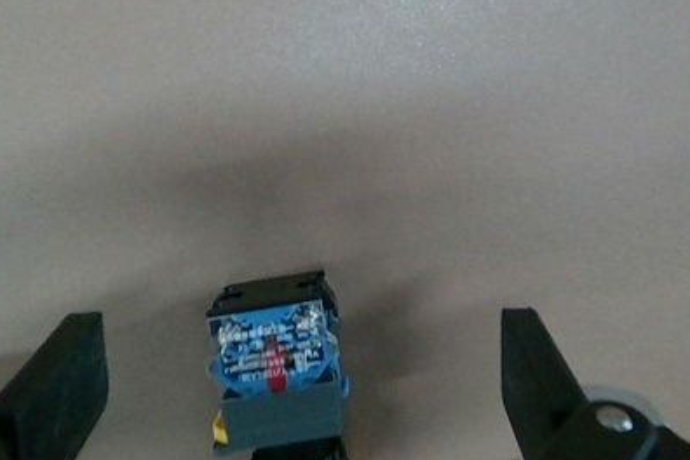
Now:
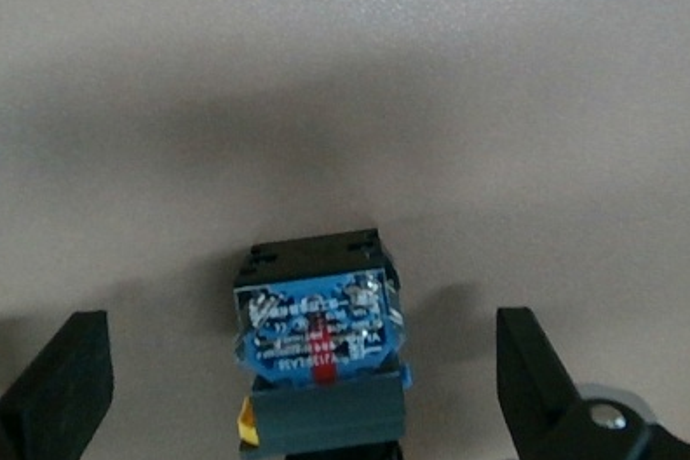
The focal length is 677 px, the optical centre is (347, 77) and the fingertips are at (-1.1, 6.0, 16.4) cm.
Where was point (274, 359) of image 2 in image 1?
[238, 373]
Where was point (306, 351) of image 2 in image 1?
[262, 366]
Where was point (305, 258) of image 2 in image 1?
[263, 294]
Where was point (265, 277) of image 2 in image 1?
[231, 309]
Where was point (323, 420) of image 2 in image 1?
[278, 421]
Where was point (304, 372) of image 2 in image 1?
[261, 383]
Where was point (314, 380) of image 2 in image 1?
[269, 389]
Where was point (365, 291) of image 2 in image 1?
[307, 318]
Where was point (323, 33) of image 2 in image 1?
[300, 107]
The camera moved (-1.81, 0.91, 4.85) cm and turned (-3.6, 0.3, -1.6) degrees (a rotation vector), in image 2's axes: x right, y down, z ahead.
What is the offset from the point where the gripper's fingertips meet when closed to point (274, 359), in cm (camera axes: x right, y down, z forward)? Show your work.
In image 1: (238, 373)
Lens distortion: small
With the camera's turn undone = (238, 373) rotated by (3.6, -0.3, 1.6) degrees = (230, 321)
Disparity in x = 230 - 274 = -44 px
Pixels from centre = 230 - 347 = -117 px
Depth = (focal length * move right - pixels from centre * move ahead) / disparity = (677 * (-1.81) - (-117) * 4.85) / (-44) = (-1225.37 - (-567.45)) / (-44) = -657.92 / (-44) = 15.0 cm
Right of the camera = (x - centre x) * depth / focal length = (274 - 347) * 15.0 / 677 = -1.6 cm
Down from the camera = (y - centre y) * depth / focal length = (359 - 77) * 15.0 / 677 = 6.2 cm
From the fingertips = (right, down, depth) - fingertips = (-1.6, 6.2, 15.0) - (-1.1, 6.0, 16.4) = (-0.5, 0.2, -1.4) cm
Between the fingers? yes
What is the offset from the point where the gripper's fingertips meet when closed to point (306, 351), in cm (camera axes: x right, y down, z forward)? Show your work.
In image 1: (262, 366)
Lens distortion: small
With the camera's turn undone = (262, 366) rotated by (3.6, -0.3, 1.6) degrees = (253, 315)
Disparity in x = 253 - 306 = -53 px
Pixels from centre = 253 - 347 = -94 px
Depth = (focal length * move right - pixels from centre * move ahead) / disparity = (677 * (-1.81) - (-94) * 4.85) / (-53) = (-1225.37 - (-455.9)) / (-53) = -769.47 / (-53) = 14.5 cm
Right of the camera = (x - centre x) * depth / focal length = (306 - 347) * 14.5 / 677 = -0.9 cm
Down from the camera = (y - centre y) * depth / focal length = (351 - 77) * 14.5 / 677 = 5.9 cm
From the fingertips = (right, down, depth) - fingertips = (-0.9, 5.9, 14.5) - (-1.1, 6.0, 16.4) = (0.2, -0.1, -1.9) cm
Between the fingers? yes
